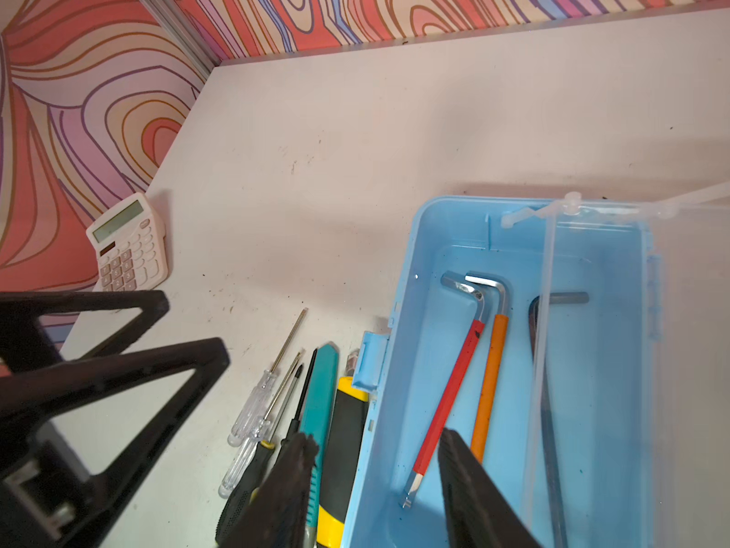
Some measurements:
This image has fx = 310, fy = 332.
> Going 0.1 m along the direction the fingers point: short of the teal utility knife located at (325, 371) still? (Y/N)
Y
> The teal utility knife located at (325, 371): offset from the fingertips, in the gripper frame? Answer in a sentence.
In the end effector's own frame, reaching the teal utility knife located at (325, 371) takes a move of 4.2 cm left, 13.2 cm down and 17.1 cm forward.
